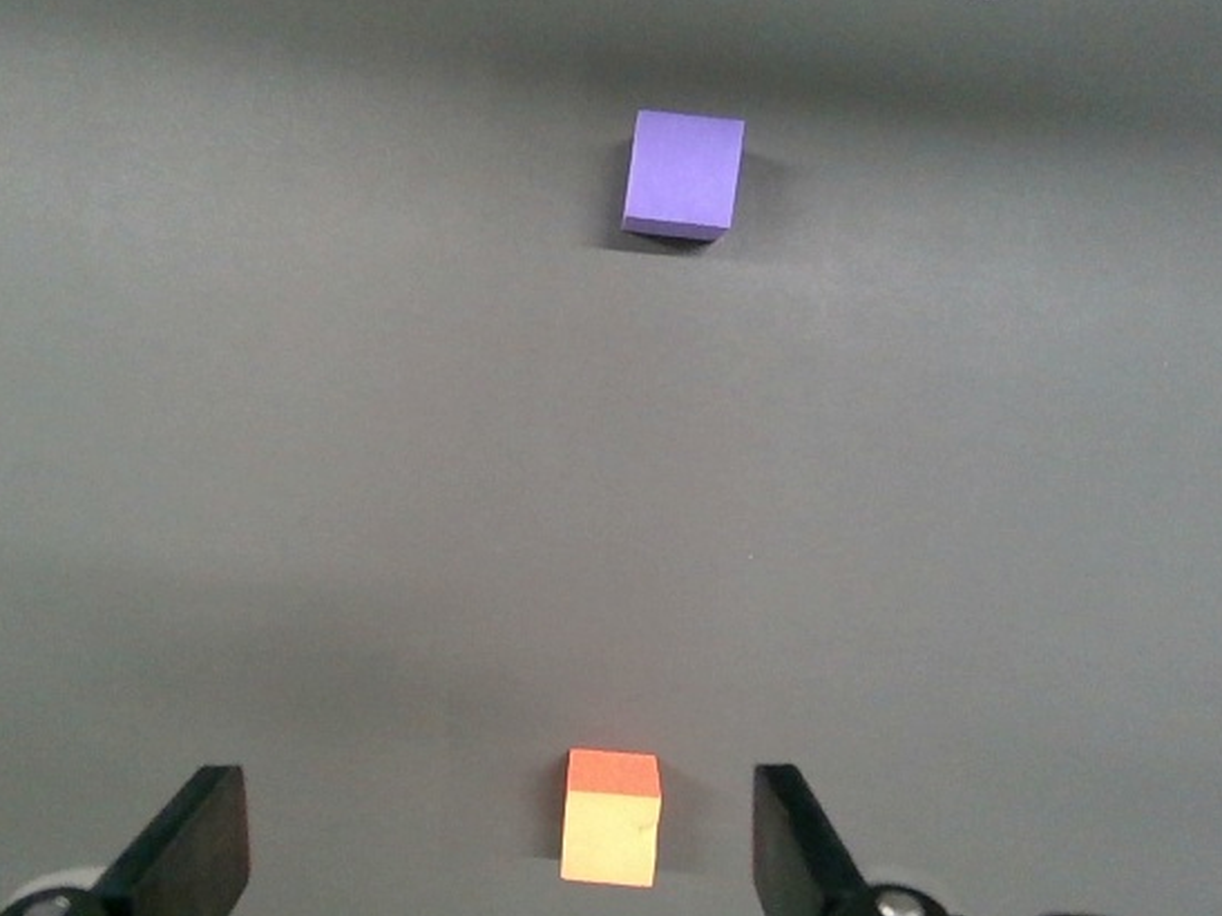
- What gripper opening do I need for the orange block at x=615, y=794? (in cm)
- 5.9 centimetres
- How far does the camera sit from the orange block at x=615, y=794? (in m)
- 0.553 metres
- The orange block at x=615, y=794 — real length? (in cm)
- 8.2 centimetres
